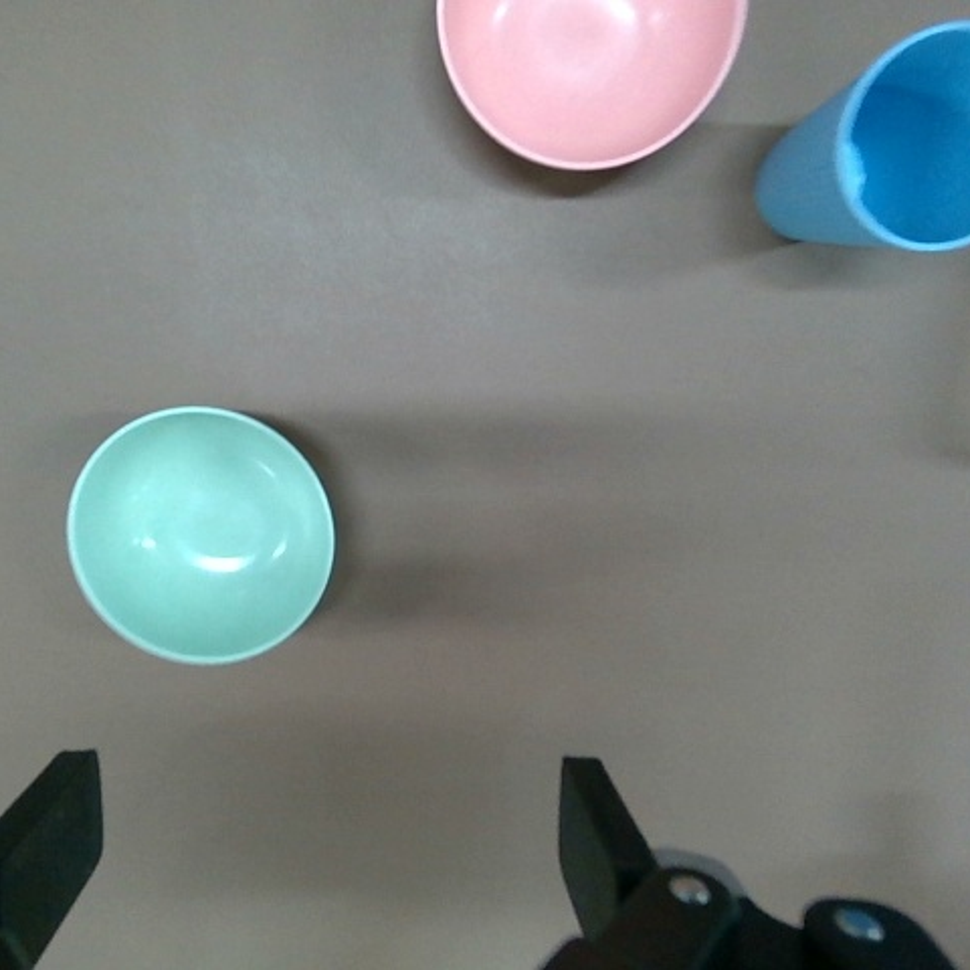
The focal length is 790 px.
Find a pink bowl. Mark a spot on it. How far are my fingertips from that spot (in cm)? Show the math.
Where the fingertips would meet: at (337, 772), depth ≈ 16.4 cm
Pink bowl: at (574, 81), depth ≈ 38.1 cm
Forward = object depth - fingertip depth = 38.1 - 16.4 = 21.7 cm
Right of the fingertips ≈ 10.2 cm
Down from the fingertips ≈ -25.9 cm
Total distance = √(forward² + right² + down²) = √(21.7² + 10.2² + (-25.9)²) = 35.3 cm
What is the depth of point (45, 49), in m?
0.393
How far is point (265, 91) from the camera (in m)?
0.396
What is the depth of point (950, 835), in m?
0.483
